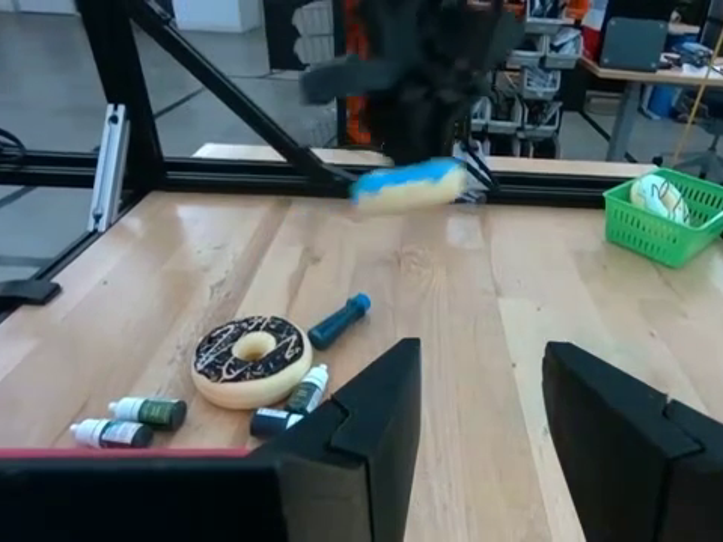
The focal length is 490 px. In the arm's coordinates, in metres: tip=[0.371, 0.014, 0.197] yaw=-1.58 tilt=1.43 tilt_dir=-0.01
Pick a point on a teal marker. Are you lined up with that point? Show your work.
Teal marker: pixel (338, 318)
Going straight down, the gripper lands: below the picture
Error right in the picture ≈ -0.083 m
Error up in the picture ≈ 0.245 m
Picture right, in the arm's axes = (cos(yaw), sin(yaw)) = (cos(-1.58), sin(-1.58)) = (-0.009, -1.000)
Picture up, in the arm's axes = (-sin(yaw), cos(yaw)) = (1.000, -0.009)
Move = error right · picture right + error up · picture up = -0.083 · (-0.009, -1.000) + 0.245 · (1.000, -0.009) = (0.246, 0.081) m
Target = tip + move = (0.371, 0.014) + (0.246, 0.081) = (0.617, 0.095) m
Distance to move = √(0.246² + 0.081²) = 0.259 m
Lined up (within 0.02 m)? 0.259 ≥ 0.02, so no
